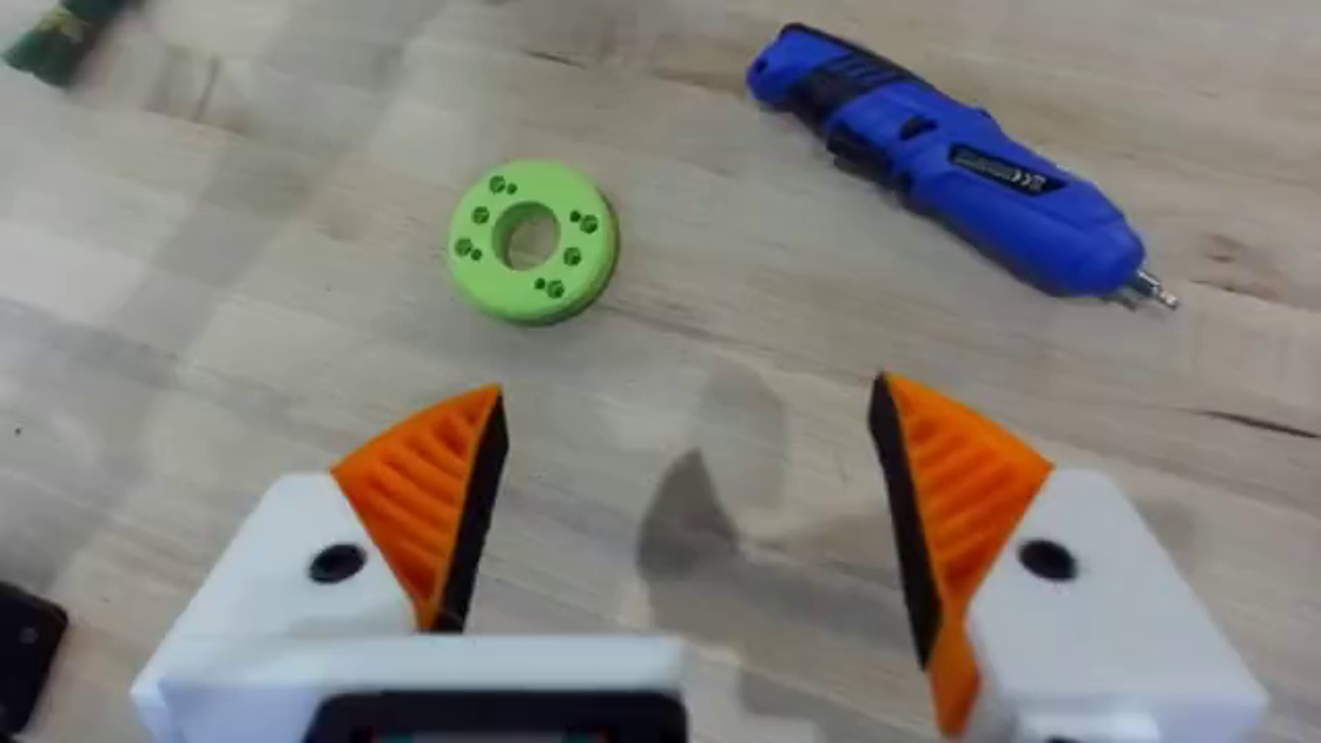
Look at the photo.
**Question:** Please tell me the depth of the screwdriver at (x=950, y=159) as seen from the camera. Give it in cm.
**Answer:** approximately 35.4 cm

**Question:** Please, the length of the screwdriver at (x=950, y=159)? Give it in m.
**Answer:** approximately 0.237 m

